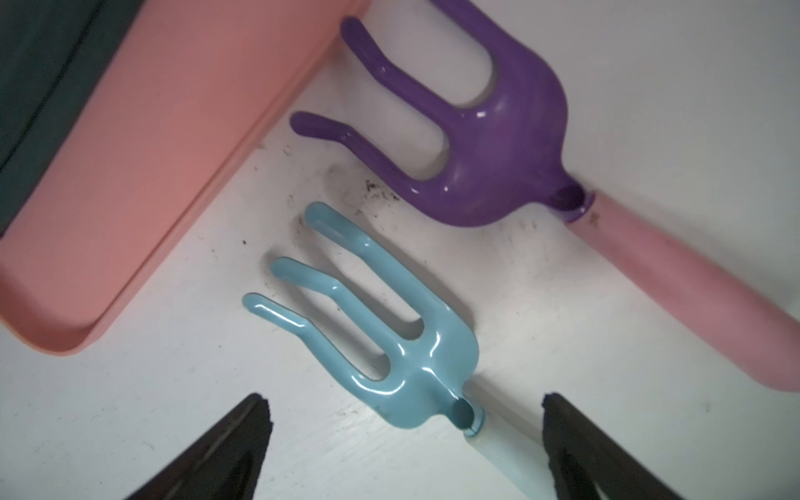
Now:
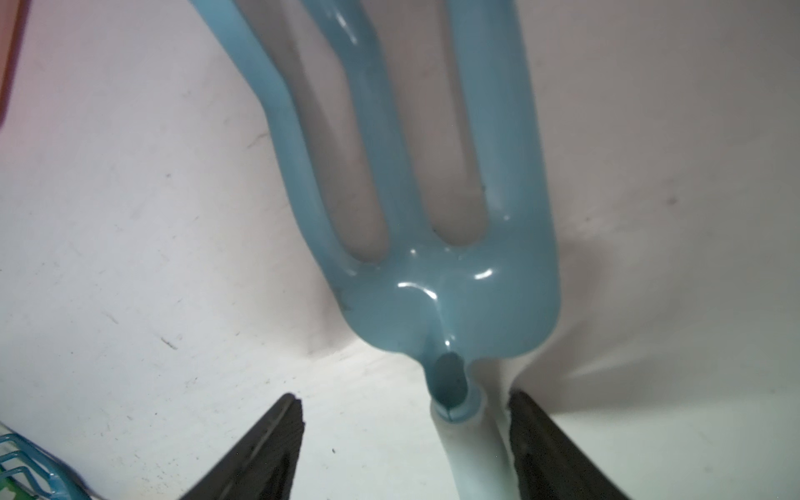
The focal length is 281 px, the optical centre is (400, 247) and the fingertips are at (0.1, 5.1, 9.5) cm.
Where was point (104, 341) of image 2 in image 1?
[137, 467]
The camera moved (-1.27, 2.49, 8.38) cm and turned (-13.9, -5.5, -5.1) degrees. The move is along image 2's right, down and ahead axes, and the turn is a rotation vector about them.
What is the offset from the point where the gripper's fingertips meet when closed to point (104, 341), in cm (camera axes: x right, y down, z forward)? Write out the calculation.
In image 1: (137, 467)
Lens distortion: small
Corrected for the turn = (137, 467) rotated by (13.9, 5.5, 5.1) degrees = (199, 344)
Shift in x = 199 - 104 = 95 px
Pixels from centre = 199 - 400 = -201 px
Depth = (focal length × move right - pixels from centre × move ahead) / shift = (281 × (-1.27) - (-201) × 8.38) / 95 = (-356.87 - (-1684.38)) / 95 = 1327.51 / 95 = 14.0 cm
Right of the camera ≈ -14.8 cm
Down from the camera ≈ 4.4 cm
Offset = (right, down, depth) - fingertips = (-14.8, 4.4, 14.0) - (0.1, 5.1, 9.5) = (-14.9, -0.7, 4.5) cm
Between the fingers? no
